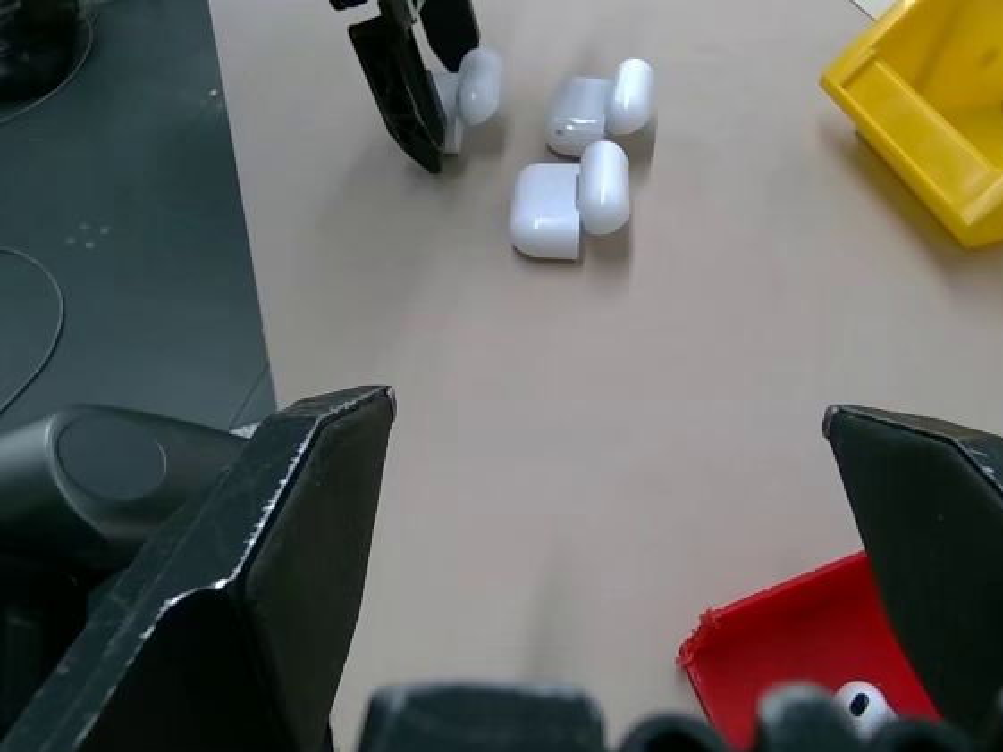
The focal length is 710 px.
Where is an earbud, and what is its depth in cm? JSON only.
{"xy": [562, 200], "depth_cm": 29.9}
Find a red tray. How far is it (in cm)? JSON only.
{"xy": [741, 640], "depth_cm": 20.5}
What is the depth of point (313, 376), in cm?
26.9
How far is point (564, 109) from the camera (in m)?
0.337
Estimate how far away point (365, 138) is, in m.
0.359
